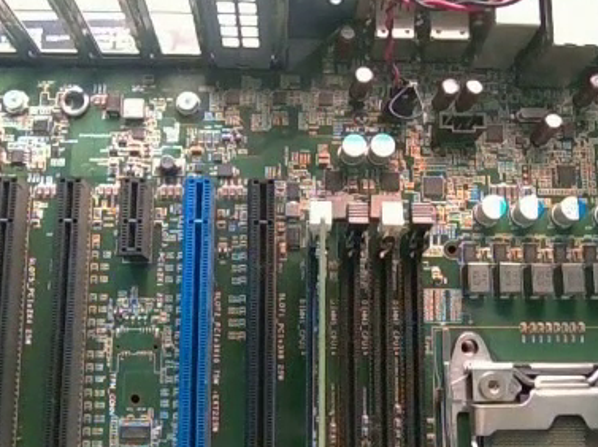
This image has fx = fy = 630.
What's the depth of pixel <563, 446> in this frame in cm? Round it. Use a full sentence.
Pixel <563, 446> appears at a camera distance of 19 cm.

What's the range from the camera to pixel <446, 393> in cm? Round it. Use a full sentence.
Pixel <446, 393> is at a depth of 20 cm.

Could you tell me how far apart pixel <7, 365> and pixel <367, 19> really are in cm? Round it. Use a full sentence.
The straight-line distance between pixel <7, 365> and pixel <367, 19> is 16 cm.

Which of pixel <367, 19> or pixel <7, 365> is the shorter distance from the camera? Use a full sentence.
In this photo, of pixel <367, 19> and pixel <7, 365>, the one closer to the camera is pixel <7, 365>.

Quick one: depth of pixel <554, 244> in cm? Round it. Use a full sentence.
Looking through the camera, pixel <554, 244> is about 21 cm away.

Where along the depth axis is pixel <313, 225>, counting from the camera in cm? Round it. Use a full sentence.
The camera is separated from pixel <313, 225> by 19 cm.

